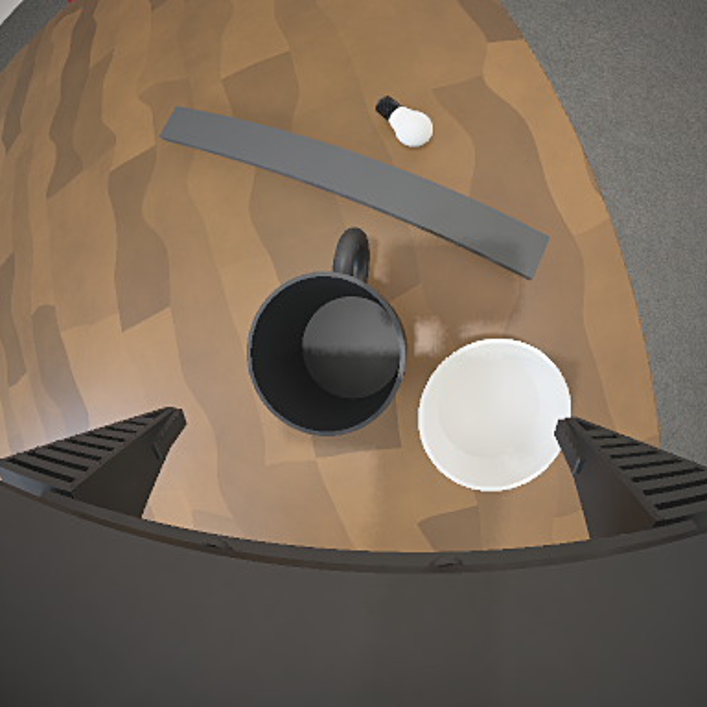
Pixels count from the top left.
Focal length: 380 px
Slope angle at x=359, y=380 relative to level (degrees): 0
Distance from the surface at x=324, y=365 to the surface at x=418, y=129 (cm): 15
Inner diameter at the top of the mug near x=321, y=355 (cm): 7
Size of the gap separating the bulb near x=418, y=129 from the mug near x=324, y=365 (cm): 7
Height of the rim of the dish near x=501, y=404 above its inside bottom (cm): 3
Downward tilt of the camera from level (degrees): 78
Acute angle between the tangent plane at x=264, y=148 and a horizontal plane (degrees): 0
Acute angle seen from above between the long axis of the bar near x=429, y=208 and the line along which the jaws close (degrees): 24
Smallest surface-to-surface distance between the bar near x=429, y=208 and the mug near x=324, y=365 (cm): 3
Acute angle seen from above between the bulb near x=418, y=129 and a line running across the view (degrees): 46
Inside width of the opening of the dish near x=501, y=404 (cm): 8
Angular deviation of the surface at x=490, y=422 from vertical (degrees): 90
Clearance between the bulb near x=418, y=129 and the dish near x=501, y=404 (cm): 13
